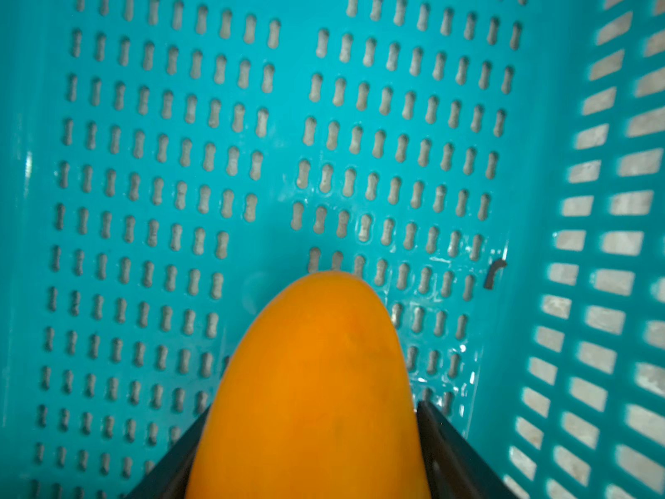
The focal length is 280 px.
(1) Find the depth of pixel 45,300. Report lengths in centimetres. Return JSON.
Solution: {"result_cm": 10.7}
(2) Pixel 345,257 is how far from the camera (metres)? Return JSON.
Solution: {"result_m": 0.112}
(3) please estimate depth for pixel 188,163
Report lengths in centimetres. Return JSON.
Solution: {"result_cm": 10.9}
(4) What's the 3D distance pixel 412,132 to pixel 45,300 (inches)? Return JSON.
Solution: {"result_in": 6.2}
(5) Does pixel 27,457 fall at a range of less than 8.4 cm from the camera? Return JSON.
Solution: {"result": false}
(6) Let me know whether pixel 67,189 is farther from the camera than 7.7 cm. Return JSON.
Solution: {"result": true}
